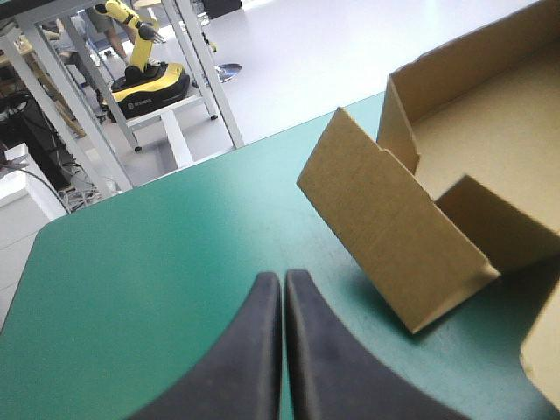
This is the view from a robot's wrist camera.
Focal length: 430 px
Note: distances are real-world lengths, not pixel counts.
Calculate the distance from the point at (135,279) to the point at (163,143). About 207.6 centimeters apart.
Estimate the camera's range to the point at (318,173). Approximately 39.1 centimeters.
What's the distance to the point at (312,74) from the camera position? Somewhere near 259.7 centimeters.
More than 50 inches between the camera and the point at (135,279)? no
